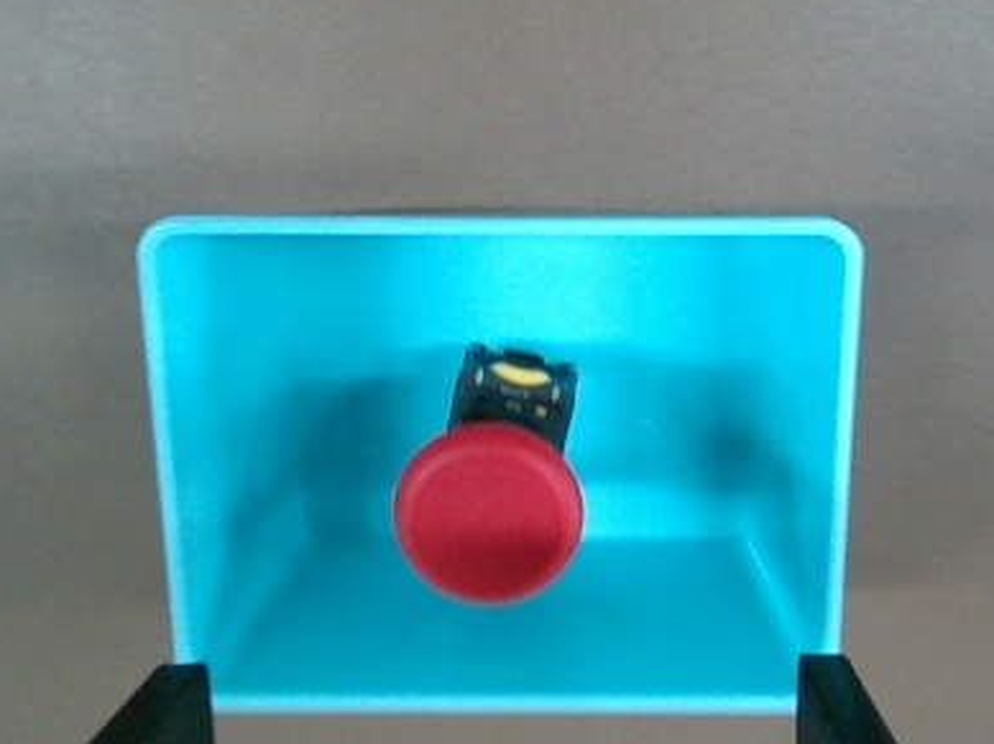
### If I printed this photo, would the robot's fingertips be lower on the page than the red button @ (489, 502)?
yes

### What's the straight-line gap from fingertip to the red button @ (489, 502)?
4.0 cm

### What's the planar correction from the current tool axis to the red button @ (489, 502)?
left by 0.6 cm, up by 2.1 cm

